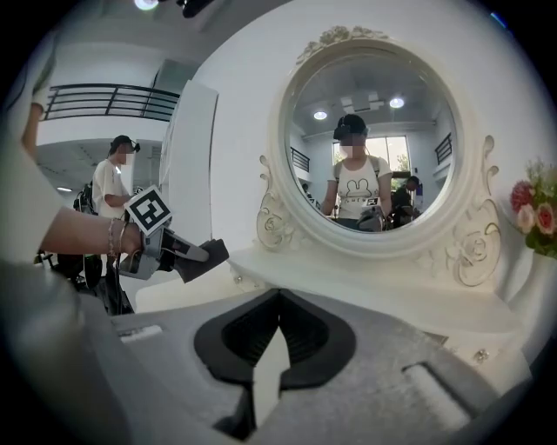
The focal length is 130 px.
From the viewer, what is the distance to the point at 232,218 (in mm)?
645

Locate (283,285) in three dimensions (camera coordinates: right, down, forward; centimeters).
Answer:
(0.8, 13.2, 25.8)

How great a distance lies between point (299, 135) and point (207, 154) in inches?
27.04

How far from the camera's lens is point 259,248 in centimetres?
46.4

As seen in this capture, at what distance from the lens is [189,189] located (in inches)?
27.28

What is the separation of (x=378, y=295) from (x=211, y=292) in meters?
0.420

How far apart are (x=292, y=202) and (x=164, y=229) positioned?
0.294 metres

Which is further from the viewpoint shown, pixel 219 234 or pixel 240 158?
pixel 219 234

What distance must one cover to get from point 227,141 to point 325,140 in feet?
1.817

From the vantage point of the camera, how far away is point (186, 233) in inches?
27.66

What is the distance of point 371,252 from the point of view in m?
0.238

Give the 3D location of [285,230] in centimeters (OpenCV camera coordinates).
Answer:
(1.9, 2.5, 38.8)

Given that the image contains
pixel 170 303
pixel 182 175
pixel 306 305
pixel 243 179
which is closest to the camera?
pixel 306 305

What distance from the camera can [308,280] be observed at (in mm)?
273

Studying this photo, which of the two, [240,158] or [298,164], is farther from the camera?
[240,158]

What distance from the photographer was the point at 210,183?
791 millimetres

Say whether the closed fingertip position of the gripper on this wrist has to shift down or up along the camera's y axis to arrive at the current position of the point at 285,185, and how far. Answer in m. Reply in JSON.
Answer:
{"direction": "up", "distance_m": 0.156}

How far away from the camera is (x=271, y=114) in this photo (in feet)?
1.184

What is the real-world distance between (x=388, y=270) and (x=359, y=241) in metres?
0.094

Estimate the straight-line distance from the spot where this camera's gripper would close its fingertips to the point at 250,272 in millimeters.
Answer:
236

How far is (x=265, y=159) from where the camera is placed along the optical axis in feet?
1.294

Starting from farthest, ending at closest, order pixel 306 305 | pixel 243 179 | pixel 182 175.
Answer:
pixel 182 175 → pixel 243 179 → pixel 306 305

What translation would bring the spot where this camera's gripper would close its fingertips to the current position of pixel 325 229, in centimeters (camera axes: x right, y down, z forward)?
(11.4, -3.5, 19.2)

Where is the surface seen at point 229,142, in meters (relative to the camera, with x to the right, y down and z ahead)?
(-0.267, -0.425, 0.614)

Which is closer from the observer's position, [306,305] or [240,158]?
[306,305]

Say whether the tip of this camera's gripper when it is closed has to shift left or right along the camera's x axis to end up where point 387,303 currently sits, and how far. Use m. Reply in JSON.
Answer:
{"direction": "right", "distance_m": 0.195}

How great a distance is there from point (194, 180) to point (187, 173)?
6.0cm
